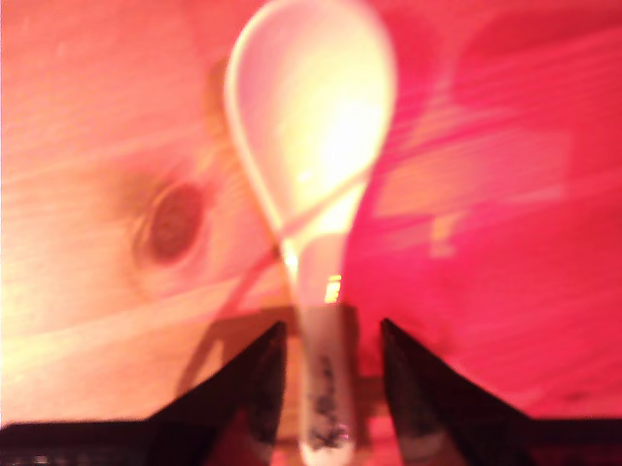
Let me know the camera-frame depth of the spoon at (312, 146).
approx. 5.4 in
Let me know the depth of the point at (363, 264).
approx. 6.1 in
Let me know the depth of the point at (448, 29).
approx. 5.9 in
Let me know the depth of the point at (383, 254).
approx. 6.1 in
